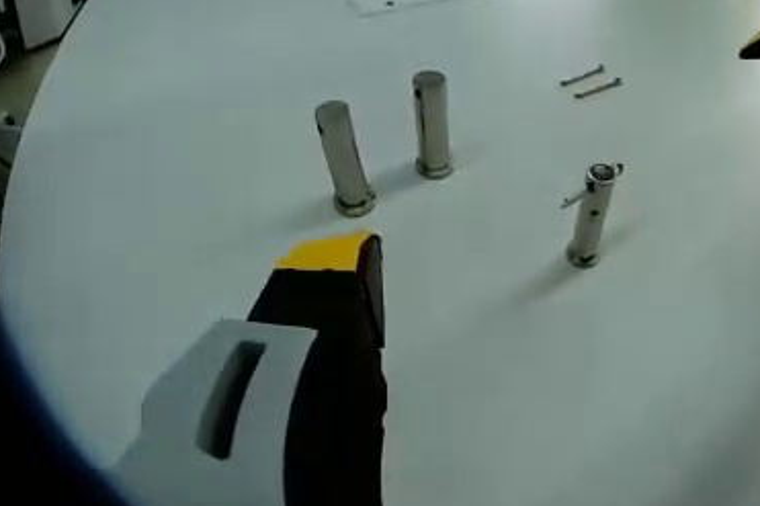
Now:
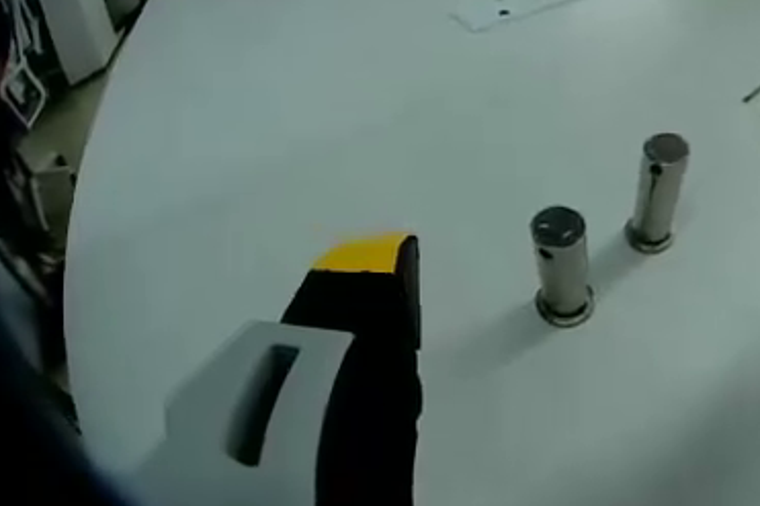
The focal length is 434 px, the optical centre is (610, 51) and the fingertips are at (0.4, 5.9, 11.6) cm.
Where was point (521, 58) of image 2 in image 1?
[396, 41]
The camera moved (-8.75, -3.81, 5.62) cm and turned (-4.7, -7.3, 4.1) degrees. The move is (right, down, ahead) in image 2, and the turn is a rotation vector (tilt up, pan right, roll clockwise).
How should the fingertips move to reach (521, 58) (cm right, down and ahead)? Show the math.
Match in image 1: (396, 41)
Lens distortion: too large to triangulate
Estimated depth ≈ 34.5 cm
Right of the camera = (x - centre x) · depth / focal length = (521 - 610) · 34.5 / 434 = -7.1 cm
Down from the camera = (y - centre y) · depth / focal length = (58 - 51) · 34.5 / 434 = 0.6 cm
Offset = (right, down, depth) - fingertips = (-7.1, 0.6, 34.5) - (0.4, 5.9, 11.6) = (-7.5, -5.3, 22.9) cm
Is that point where the fingertips would close? no
